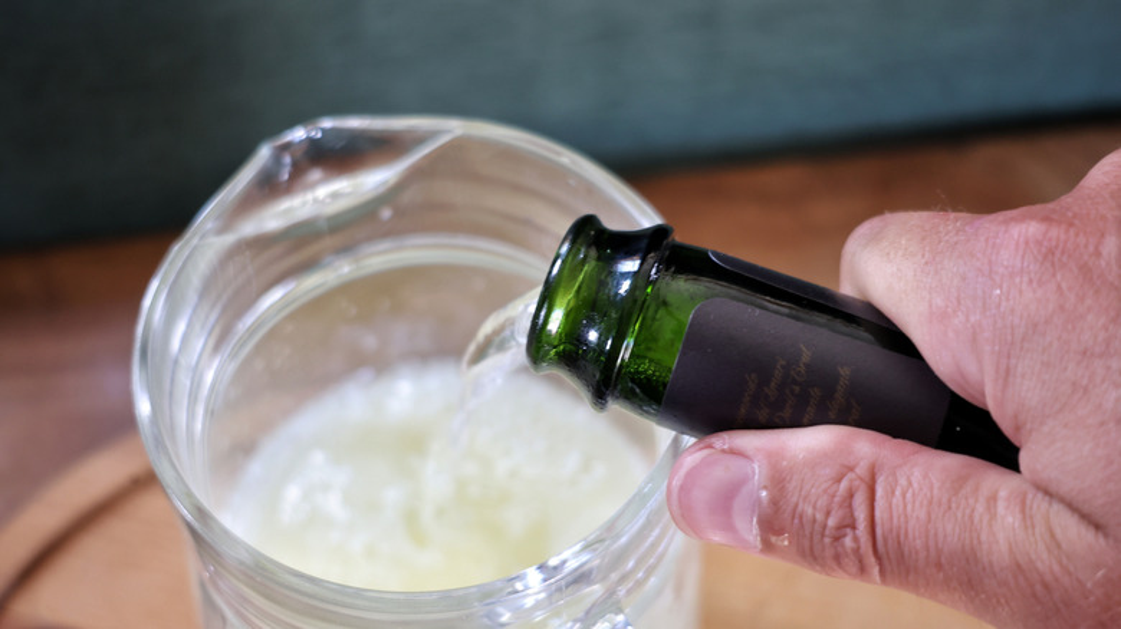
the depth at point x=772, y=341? Close to 31.1 cm.
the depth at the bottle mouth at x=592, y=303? Close to 32.4 cm.
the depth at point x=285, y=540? Close to 41.0 cm.
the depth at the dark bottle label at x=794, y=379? Close to 31.3 cm.
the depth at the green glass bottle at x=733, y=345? Close to 31.1 cm.
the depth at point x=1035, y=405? Close to 30.6 cm.
